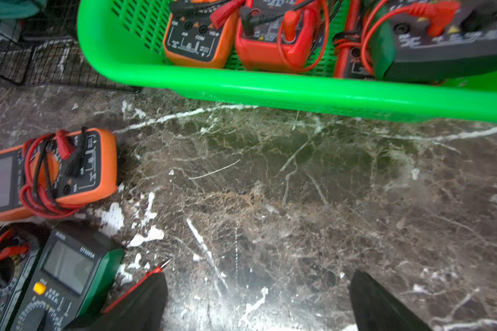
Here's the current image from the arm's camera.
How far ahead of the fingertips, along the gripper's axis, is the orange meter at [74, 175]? The approach depth from the fingertips to the orange meter at [74, 175] is about 5.0 inches.
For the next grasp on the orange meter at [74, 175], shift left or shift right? In this image, the orange meter at [74, 175] sits on the gripper's left.
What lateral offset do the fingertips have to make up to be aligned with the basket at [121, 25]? To be in line with the basket, the fingertips should slide 5.4 inches to the left.
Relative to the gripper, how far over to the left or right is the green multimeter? The TCP must translate sideways to align with the green multimeter, by 8.1 inches to the left.
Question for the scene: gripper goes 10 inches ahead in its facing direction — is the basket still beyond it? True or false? false
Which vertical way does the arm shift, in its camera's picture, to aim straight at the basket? As shown by the wrist cam, the gripper reaches the basket in aim by moving up.
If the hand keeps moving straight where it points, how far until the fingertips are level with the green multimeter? Looking down the gripper's axis, the fingertips are behind the green multimeter by 3.1 inches.
